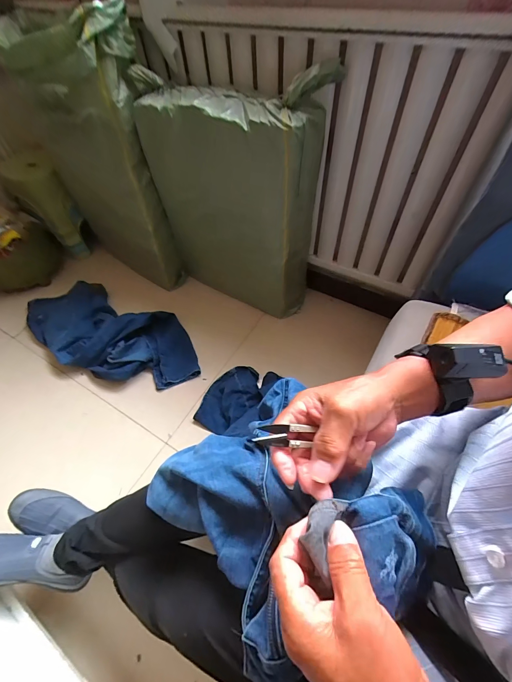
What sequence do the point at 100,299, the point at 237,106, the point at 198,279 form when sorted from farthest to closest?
the point at 198,279, the point at 100,299, the point at 237,106

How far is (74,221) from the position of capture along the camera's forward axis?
1.360m

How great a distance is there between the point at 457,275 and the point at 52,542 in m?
0.989

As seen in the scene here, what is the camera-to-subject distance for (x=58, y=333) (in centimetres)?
111.4

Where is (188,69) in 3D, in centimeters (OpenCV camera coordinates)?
(-20.3, -82.1, 90.3)

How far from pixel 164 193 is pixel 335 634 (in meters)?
1.139

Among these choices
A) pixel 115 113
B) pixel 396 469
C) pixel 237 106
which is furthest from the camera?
pixel 115 113

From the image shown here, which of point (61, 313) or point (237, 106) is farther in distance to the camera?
point (61, 313)

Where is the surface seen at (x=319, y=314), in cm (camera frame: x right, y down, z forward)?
(26.0, -11.1, 122.8)

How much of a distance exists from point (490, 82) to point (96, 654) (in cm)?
143.2

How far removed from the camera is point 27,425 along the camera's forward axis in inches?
43.22

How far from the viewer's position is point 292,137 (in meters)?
0.694

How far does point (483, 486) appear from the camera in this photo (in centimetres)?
24.5

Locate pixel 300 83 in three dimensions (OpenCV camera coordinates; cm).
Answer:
(9.7, -56.1, 65.0)

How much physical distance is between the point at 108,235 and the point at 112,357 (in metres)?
0.504

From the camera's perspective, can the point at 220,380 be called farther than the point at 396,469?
Yes

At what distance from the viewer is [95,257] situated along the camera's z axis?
1.471m

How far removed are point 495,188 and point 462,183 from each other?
0.797 feet

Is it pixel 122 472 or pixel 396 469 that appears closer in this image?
pixel 396 469

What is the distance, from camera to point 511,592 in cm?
21.6

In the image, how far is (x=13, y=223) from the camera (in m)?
1.175

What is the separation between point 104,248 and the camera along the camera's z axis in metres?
1.474

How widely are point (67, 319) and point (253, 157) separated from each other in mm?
894
